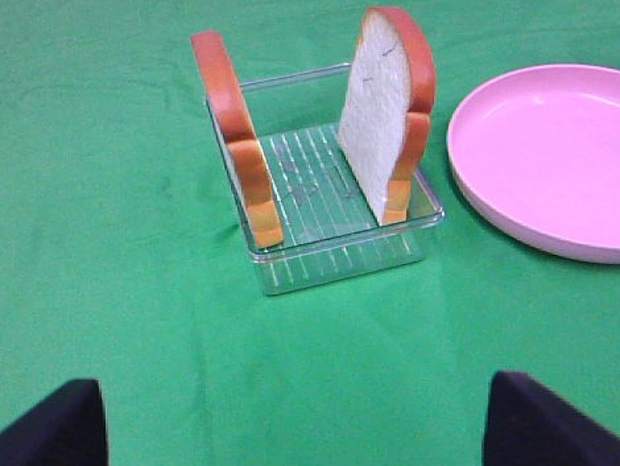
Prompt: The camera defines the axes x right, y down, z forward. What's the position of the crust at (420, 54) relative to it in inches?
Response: [3.0, -4.6, 15.5]

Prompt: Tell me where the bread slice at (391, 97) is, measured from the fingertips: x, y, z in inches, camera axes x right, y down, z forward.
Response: [2.5, -5.2, 12.0]

